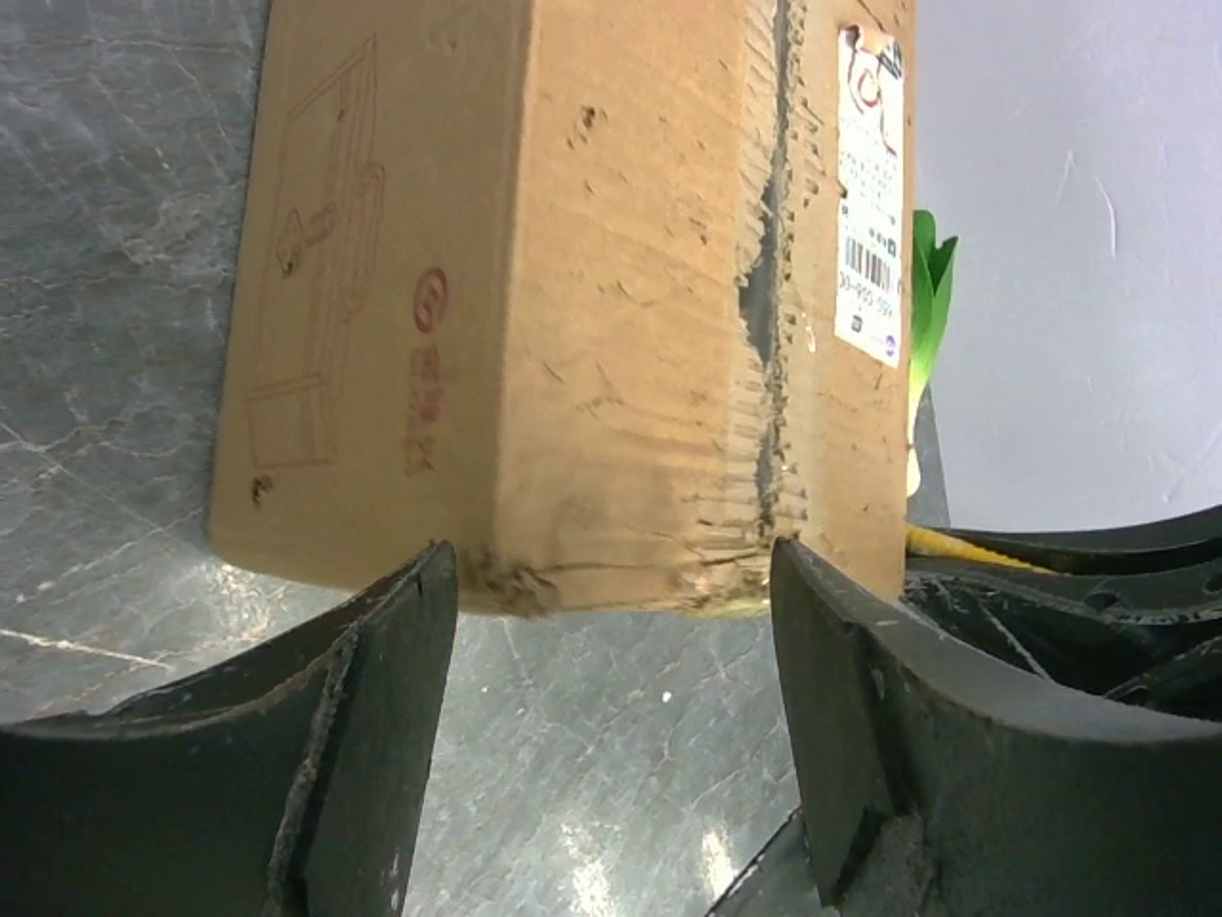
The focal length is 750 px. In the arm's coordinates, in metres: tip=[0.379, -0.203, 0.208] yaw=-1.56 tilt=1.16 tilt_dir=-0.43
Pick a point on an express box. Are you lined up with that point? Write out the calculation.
Express box: pixel (611, 287)
Spot straight below the gripper: (572, 557)
Gap right in the picture ~ 0.010 m
Gap up in the picture ~ 0.060 m
Picture right, in the arm's axes = (cos(yaw), sin(yaw)) = (cos(-1.56), sin(-1.56)) = (0.011, -1.000)
Picture up, in the arm's axes = (-sin(yaw), cos(yaw)) = (1.000, 0.011)
Move = gap right * picture right + gap up * picture up = 0.010 * (0.011, -1.000) + 0.060 * (1.000, 0.011) = (0.060, -0.009) m
Target = tip + move = (0.379, -0.203) + (0.060, -0.009) = (0.439, -0.212) m
Length of the move = sqrt(0.060**2 + (-0.009)**2) = 0.061 m
Lined up (within 0.02 m)? 0.061 >= 0.02, so no
